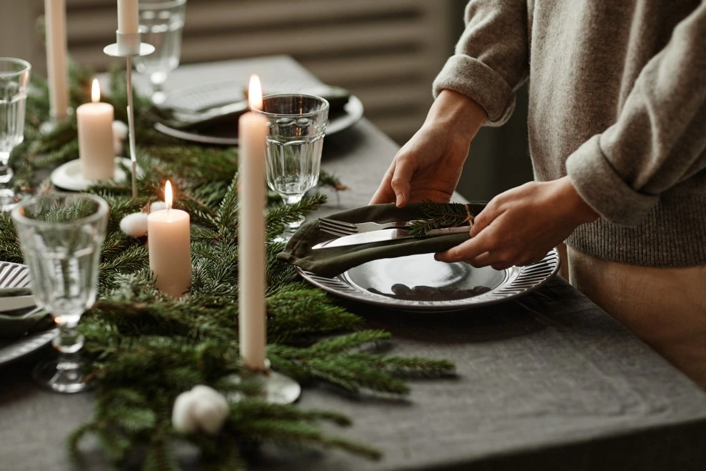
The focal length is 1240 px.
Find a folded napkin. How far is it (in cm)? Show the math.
Pixel: (363, 251)
Edge pixels: (278, 255), (482, 208)
Apparent size = sqrt((482 - 278)**2 + (255 - 208)**2) = 209 px
Physical size ~ 21.5 cm
Distance = focal length * physical size / apparent size = 1240 * 21.5 / 209 = 127.6 cm
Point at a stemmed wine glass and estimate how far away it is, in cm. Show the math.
Pixel: (63, 273)
Edge pixels: (61, 193), (66, 392)
Apparent size = sqrt((66 - 61)**2 + (392 - 193)**2) = 199 px
Physical size ~ 17.1 cm
Distance = focal length * physical size / apparent size = 1240 * 17.1 / 199 = 106.6 cm
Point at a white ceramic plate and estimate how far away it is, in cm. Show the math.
Pixel: (434, 283)
Edge pixels: (305, 279), (556, 272)
Apparent size = sqrt((556 - 305)**2 + (279 - 272)**2) = 251 px
Physical size ~ 25.8 cm
Distance = focal length * physical size / apparent size = 1240 * 25.8 / 251 = 127.5 cm
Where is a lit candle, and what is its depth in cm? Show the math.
Pixel: (253, 230)
Edge pixels: (253, 76), (253, 367)
Apparent size = 367 - 76 = 291 px
Physical size ~ 24.0 cm
Distance = focal length * physical size / apparent size = 1240 * 24.0 / 291 = 102.3 cm
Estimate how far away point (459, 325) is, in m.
1.21
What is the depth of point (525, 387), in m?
1.10
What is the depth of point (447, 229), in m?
1.29
